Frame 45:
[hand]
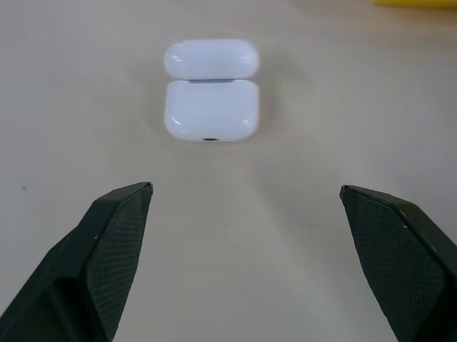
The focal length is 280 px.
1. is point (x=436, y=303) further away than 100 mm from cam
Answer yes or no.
no
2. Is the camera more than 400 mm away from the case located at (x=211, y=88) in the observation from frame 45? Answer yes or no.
no
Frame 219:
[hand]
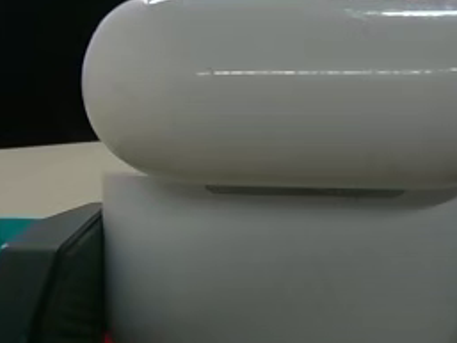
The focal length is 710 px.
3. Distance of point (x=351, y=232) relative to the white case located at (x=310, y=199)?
6 mm
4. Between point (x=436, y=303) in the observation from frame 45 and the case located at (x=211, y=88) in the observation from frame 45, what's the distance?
150 mm
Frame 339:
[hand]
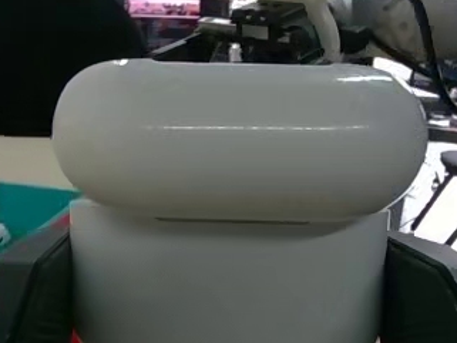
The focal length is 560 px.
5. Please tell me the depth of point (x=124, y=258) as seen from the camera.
84 mm
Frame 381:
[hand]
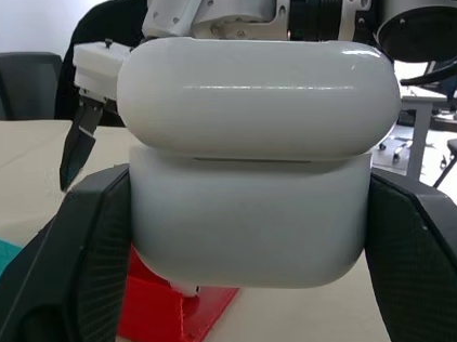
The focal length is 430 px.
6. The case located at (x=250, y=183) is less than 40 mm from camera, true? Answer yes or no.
no
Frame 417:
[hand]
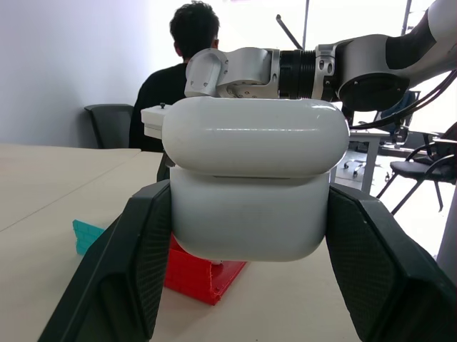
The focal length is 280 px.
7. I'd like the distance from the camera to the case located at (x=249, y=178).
85 mm
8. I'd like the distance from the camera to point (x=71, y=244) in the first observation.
62 mm
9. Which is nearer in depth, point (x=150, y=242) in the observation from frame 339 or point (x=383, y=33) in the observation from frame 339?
point (x=150, y=242) in the observation from frame 339
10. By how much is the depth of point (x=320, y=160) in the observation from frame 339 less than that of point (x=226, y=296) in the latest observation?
179 mm
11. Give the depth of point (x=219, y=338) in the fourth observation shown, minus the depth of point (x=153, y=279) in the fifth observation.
196 mm
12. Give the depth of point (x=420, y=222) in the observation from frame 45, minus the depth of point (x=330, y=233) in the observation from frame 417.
-21 mm
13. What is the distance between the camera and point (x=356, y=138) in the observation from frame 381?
79 mm
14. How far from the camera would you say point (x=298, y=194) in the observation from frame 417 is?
84 mm
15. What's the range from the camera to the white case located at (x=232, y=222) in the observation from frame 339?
85 mm
